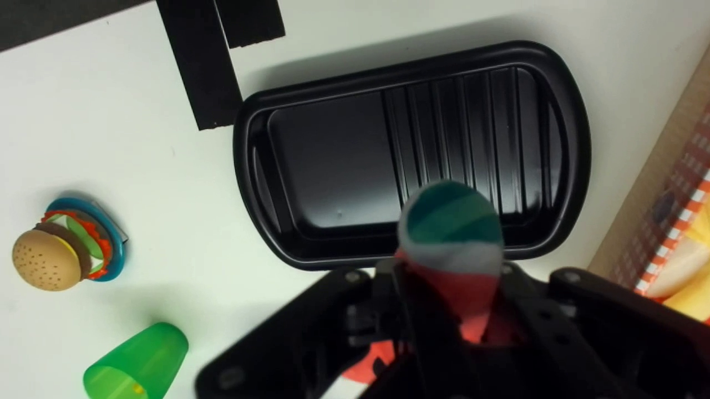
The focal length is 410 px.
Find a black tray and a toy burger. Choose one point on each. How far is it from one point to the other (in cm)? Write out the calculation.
Black tray: pixel (338, 161), depth ≈ 33.5 cm
Toy burger: pixel (67, 244), depth ≈ 38.5 cm
Difference across the image ≈ 26.9 cm
Depth difference = 38.5 − 33.5 = 5.0 cm
Distance = √(difference across the image² + depth difference²) = √(26.9² + 5.0²) = 27.4 cm
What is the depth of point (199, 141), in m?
0.360
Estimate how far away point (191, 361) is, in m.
0.481
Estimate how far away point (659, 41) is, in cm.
25.3
